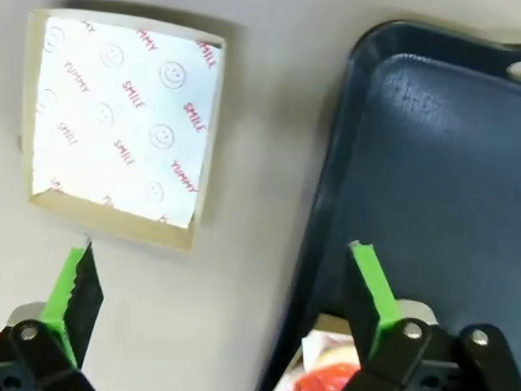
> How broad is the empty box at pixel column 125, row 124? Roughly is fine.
Around 5 inches across.
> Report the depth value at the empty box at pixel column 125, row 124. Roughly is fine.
12 inches from the camera.
